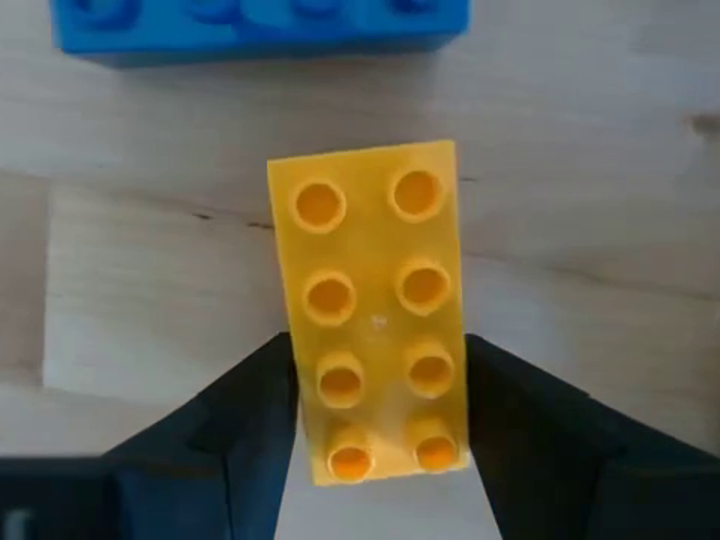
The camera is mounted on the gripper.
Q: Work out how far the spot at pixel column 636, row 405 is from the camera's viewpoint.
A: 11.7 cm
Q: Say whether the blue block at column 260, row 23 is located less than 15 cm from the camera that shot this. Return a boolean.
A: True
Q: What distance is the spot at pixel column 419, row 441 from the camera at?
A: 8.9 cm
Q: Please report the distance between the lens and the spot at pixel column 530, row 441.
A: 7.4 cm
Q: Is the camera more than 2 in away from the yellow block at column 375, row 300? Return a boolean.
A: True
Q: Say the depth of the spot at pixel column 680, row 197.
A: 10.6 cm
